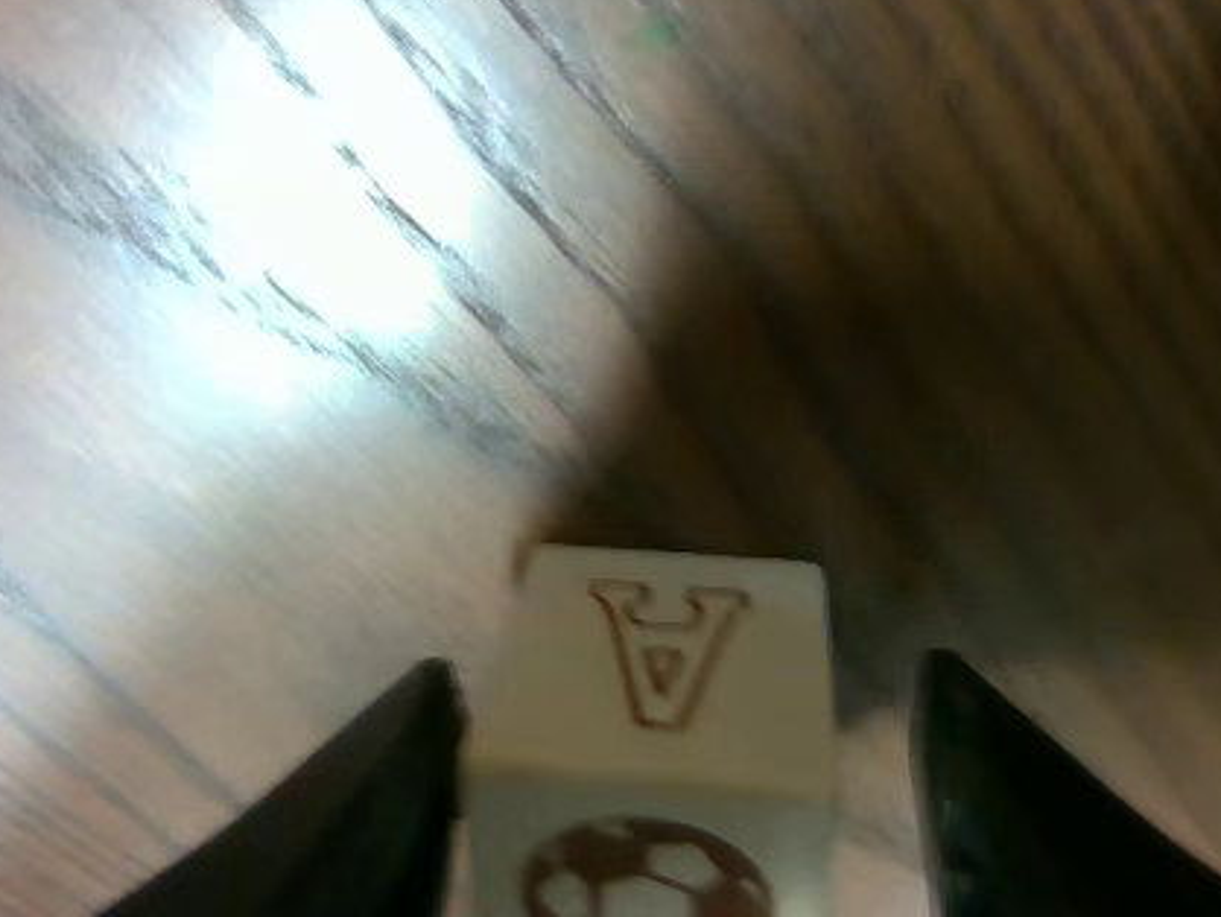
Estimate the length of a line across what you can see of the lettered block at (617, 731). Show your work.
Actual span ≈ 2.9 cm
Edges: (471, 731), (833, 731)
Span in the image = 833 - 471 = 362 px
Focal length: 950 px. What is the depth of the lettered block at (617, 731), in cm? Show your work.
Depth = focal length · actual span / span in the image = 950 · 2.9 / 362 = 7.6 cm
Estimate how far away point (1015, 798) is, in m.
0.068
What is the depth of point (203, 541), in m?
0.104
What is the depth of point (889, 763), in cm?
11.0
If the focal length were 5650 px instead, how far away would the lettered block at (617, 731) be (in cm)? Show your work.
Depth = focal length · actual span / span in the image = 5650 · 2.9 / 362 = 45.3 cm
